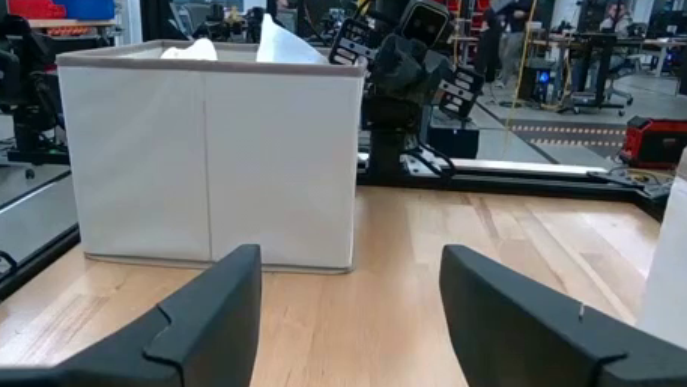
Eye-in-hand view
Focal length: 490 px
What is the distance between the camera and the spot at x=448, y=8 in inches? 24.2
For this image, is the spot at x=375, y=300 less than 46 in away from the camera? yes
Need depth of the spot at x=568, y=208 from the camera. (Unit: inches) 28.6
How far is the spot at x=657, y=259 from me, looking through this camera in inches? 7.6
Depth ordering question: the spot at x=75, y=91 in front of the spot at x=178, y=348 relative to the camera? no
